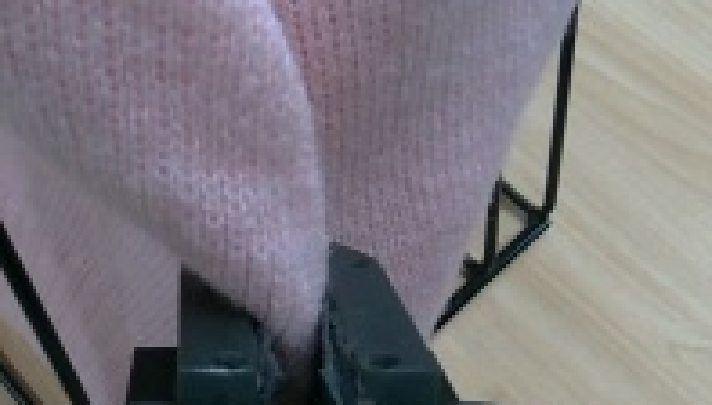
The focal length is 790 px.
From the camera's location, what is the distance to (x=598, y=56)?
312 millimetres

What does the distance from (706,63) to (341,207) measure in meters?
0.258

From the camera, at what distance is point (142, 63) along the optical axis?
71 mm

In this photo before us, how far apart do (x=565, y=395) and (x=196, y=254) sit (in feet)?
0.580

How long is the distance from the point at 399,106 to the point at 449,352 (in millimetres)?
145

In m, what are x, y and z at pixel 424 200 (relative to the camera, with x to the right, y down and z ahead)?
(0.009, 0.000, 0.118)

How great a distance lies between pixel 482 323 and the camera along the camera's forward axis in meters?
0.240

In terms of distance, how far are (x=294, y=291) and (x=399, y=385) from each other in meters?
0.017

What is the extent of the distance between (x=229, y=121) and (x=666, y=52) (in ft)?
0.917

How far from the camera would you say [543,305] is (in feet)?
0.816

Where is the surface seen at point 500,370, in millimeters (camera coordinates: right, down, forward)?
(40, 48, 234)

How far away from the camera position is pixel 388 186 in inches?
4.32

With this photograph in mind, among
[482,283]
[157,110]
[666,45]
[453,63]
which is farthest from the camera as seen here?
[666,45]

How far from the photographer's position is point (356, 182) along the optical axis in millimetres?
105

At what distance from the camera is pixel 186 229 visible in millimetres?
81

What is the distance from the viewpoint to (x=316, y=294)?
3.60 inches

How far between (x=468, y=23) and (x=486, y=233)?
6.31 inches

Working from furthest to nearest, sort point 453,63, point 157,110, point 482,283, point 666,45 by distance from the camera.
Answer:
1. point 666,45
2. point 482,283
3. point 453,63
4. point 157,110

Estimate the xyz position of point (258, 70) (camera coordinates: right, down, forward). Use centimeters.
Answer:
(-1.0, -1.3, 7.6)

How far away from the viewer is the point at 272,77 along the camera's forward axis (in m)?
0.078

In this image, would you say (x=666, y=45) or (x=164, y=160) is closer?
(x=164, y=160)

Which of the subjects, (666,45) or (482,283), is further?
(666,45)
